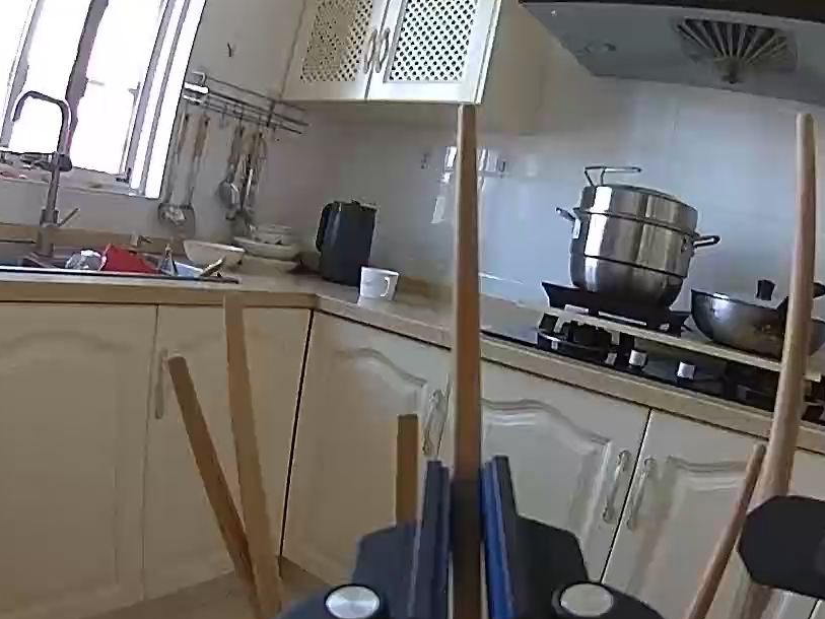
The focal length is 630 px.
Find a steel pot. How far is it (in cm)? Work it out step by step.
Position in the image: (636, 241)
Opposite edges: (577, 207), (683, 280)
Apparent size = sqrt((683 - 577)**2 + (280 - 207)**2) = 129 px
True size ~ 28.6 cm
Distance = focal length * true size / apparent size = 630 * 28.6 / 129 = 139.7 cm
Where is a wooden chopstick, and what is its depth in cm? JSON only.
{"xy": [467, 304], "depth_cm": 14.8}
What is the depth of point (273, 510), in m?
1.477
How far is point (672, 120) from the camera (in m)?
1.587
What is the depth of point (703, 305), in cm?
122.8
